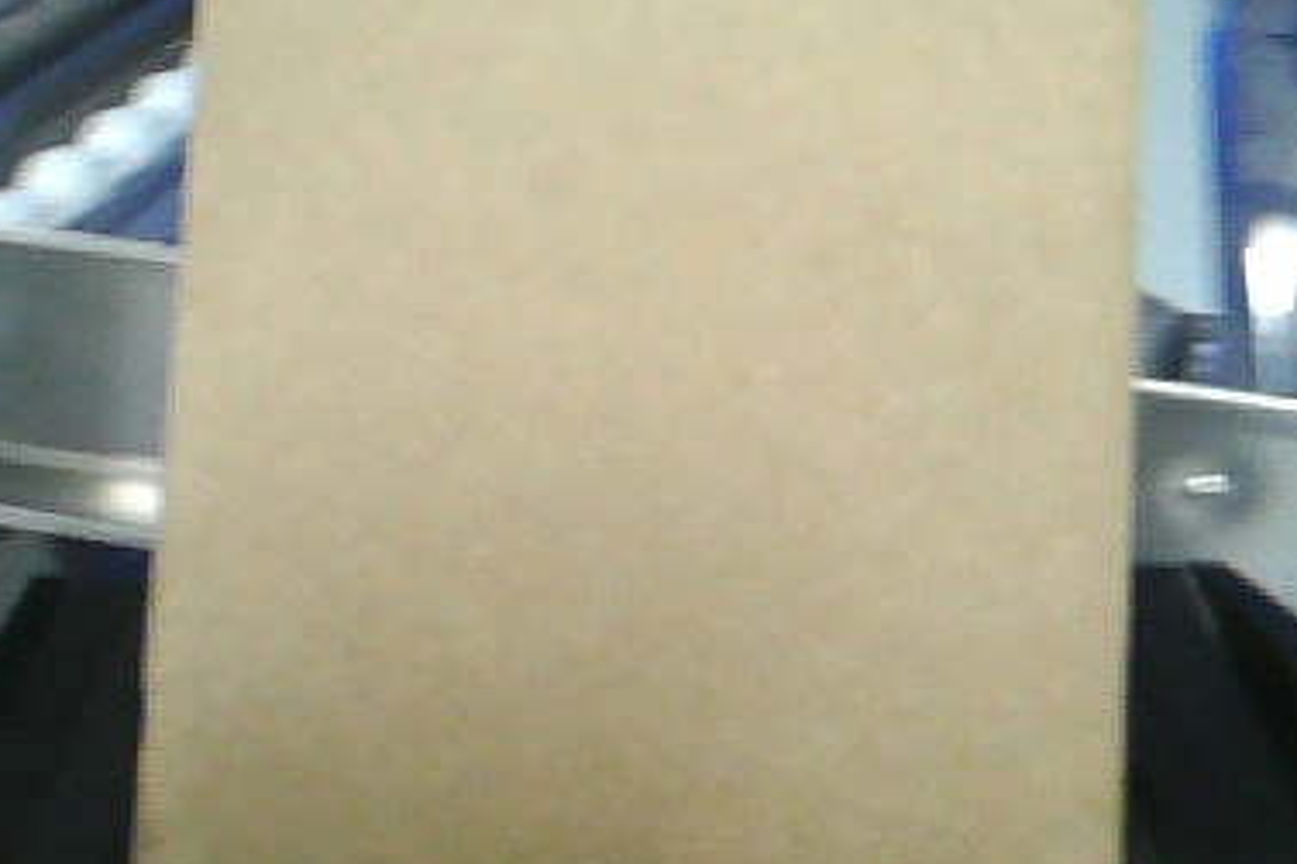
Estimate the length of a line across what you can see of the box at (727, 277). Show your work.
Real size ≈ 4.8 cm
Edges: (182, 263), (1131, 288)
Size in pixels = √((1131 − 182)² + (288 − 263)²) = 949 px
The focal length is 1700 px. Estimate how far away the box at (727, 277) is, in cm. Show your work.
Depth = focal length × real size / size in pixels = 1700 × 4.8 / 949 = 8.6 cm
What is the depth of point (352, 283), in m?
0.087
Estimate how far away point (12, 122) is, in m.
0.602
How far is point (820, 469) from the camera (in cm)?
8.5
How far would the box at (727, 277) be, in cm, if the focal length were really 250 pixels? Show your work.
Depth = focal length × real size / size in pixels = 250 × 4.8 / 949 = 1.3 cm
